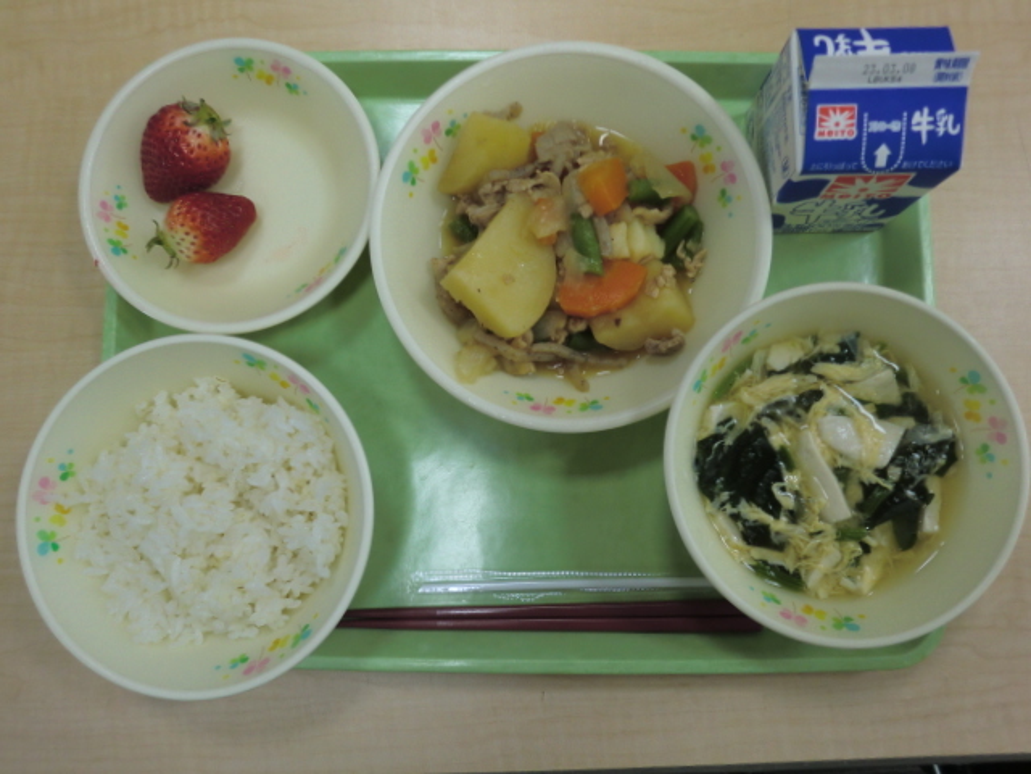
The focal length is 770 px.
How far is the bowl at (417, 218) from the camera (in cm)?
33.2
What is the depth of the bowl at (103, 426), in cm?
32.5
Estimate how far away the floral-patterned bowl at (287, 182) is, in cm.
34.7
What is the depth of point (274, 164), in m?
0.326
